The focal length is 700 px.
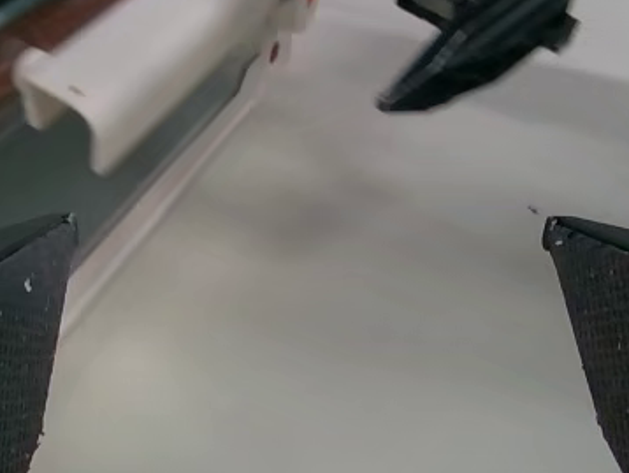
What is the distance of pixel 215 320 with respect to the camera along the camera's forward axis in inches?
12.34

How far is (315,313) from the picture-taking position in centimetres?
32.2

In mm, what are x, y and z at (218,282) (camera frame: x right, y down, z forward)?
(-46, 21, 328)

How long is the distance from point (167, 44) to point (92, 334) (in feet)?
0.52

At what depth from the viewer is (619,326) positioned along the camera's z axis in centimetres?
9.0

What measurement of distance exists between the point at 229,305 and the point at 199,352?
29mm

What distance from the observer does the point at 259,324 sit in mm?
314

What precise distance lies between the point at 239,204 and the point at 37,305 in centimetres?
27.8

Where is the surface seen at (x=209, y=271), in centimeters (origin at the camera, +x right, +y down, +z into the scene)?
(-5.0, 1.7, 33.1)

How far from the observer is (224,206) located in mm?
361

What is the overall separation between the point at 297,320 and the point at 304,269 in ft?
0.10

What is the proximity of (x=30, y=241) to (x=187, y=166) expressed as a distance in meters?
0.28

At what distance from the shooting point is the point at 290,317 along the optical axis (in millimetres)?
319

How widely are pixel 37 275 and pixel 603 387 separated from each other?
0.245 feet

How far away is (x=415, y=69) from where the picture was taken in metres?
0.21

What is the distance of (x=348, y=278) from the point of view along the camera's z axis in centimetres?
33.7

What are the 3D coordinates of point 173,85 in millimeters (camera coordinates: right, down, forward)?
(-41, -44, 197)

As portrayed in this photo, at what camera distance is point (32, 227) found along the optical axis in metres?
0.09
